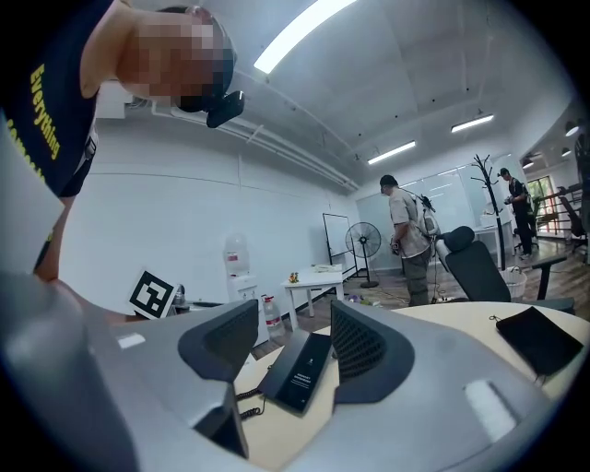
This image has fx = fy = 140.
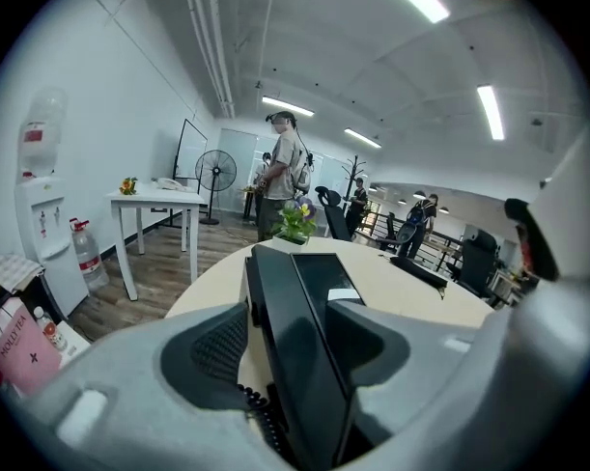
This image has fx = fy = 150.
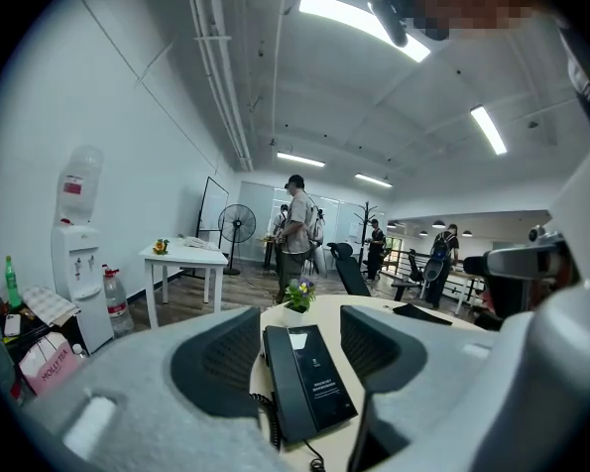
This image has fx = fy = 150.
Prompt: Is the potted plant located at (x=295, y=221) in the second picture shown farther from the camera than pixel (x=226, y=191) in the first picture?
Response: no

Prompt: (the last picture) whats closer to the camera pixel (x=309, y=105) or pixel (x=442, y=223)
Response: pixel (x=309, y=105)

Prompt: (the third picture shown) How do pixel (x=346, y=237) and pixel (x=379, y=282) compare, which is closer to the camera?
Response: pixel (x=379, y=282)

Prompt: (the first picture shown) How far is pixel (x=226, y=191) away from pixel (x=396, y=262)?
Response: about 15.2 feet

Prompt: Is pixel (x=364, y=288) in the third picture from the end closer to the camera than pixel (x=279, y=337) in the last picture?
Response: no

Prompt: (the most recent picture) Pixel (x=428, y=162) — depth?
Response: about 10.8 feet

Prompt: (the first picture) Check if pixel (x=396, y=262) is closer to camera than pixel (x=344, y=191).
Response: yes

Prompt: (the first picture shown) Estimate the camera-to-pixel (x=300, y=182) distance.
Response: about 9.9 feet

